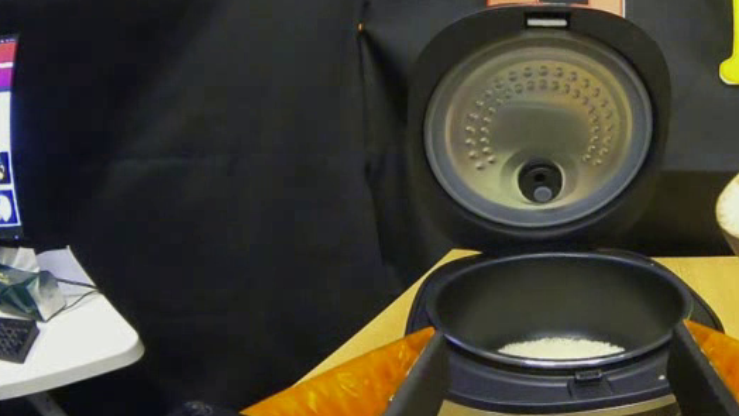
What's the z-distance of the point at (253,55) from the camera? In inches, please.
32.1 inches.

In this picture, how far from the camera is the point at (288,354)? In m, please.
0.961 meters.

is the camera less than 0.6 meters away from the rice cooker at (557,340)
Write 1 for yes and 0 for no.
1

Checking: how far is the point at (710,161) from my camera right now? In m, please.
0.544 meters.

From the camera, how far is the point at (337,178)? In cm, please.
95.3 centimeters.

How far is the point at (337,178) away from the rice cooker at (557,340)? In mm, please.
649 millimeters.

